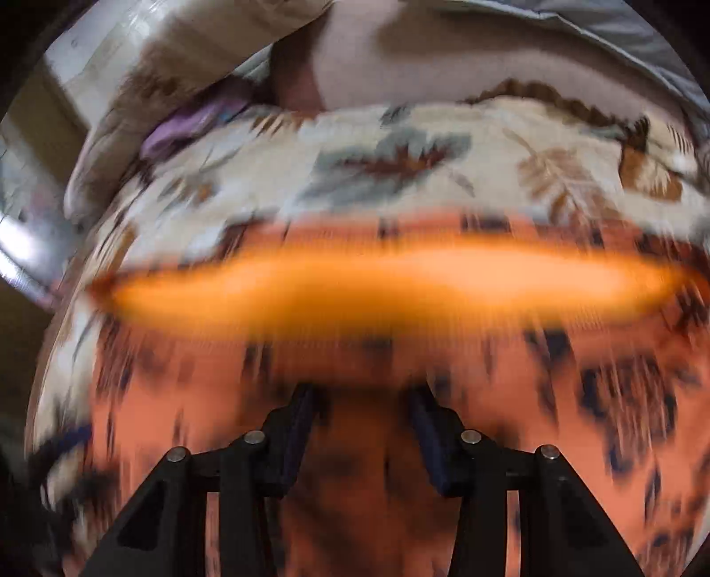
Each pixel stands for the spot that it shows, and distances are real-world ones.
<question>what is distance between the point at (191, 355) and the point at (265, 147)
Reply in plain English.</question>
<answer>Best guess: 11.0 inches.</answer>
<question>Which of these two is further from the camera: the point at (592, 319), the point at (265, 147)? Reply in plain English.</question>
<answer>I'd go with the point at (265, 147).</answer>
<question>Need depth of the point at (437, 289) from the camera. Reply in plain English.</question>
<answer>Roughly 5.1 inches.</answer>
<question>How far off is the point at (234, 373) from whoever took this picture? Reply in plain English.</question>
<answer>Roughly 5.1 inches from the viewpoint.</answer>
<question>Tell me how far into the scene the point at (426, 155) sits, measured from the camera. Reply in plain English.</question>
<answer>It's 8.4 inches away.</answer>
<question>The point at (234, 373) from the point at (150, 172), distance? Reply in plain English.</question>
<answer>Around 19.7 inches, point to point.</answer>
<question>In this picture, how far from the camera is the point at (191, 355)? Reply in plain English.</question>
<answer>I'd estimate 5.5 inches.</answer>
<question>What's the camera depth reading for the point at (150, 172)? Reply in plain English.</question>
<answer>Estimated at 13.8 inches.</answer>
